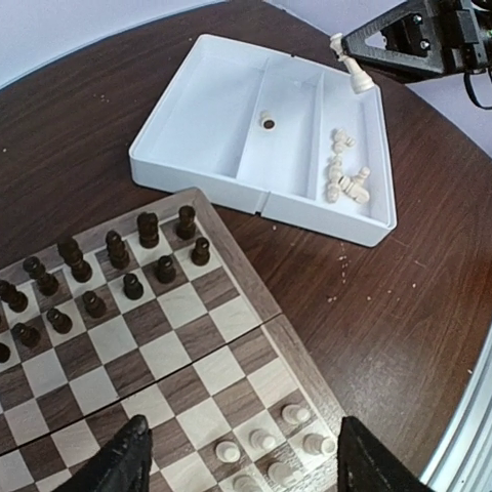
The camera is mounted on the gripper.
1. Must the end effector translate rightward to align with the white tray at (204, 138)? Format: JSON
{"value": false}
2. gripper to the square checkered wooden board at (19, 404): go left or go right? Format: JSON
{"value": "left"}
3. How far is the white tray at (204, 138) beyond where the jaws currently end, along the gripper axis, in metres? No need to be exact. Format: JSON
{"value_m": 0.34}
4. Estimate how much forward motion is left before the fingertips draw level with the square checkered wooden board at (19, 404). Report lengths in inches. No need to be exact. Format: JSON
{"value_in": 3}
